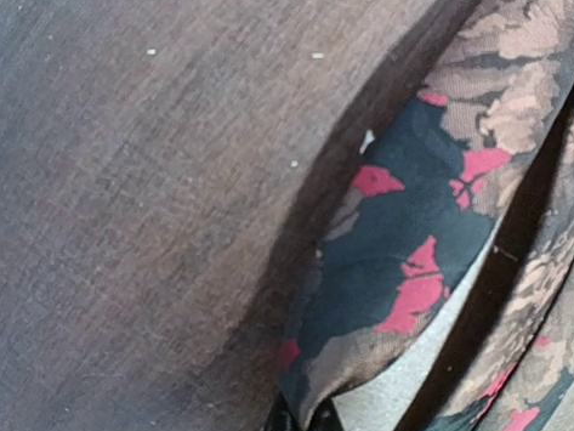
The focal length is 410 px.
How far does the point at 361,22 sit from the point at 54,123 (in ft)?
0.26

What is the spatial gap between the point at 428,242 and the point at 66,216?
0.09 metres

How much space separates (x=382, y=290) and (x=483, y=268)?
0.04 metres

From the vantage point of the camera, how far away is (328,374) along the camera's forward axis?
8.2 centimetres

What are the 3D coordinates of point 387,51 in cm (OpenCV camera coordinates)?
(2.4, -4.0, 9.2)

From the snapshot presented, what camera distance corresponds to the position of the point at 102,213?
93 millimetres

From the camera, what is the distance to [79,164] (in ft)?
0.30

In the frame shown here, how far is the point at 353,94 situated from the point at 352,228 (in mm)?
32

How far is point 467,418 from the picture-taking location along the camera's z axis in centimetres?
9.8

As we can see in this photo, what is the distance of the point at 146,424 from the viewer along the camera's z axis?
3.91 inches

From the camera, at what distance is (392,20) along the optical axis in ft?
0.30

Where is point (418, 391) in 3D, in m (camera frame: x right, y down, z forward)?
(0.036, 0.049, 0.102)

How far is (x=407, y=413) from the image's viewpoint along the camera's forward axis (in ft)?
0.34

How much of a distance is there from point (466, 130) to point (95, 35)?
0.09 meters

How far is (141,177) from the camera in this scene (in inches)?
3.64

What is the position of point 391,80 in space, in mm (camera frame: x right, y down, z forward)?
(25, -32, 93)

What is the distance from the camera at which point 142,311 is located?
0.315 feet

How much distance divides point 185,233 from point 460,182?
0.210 ft
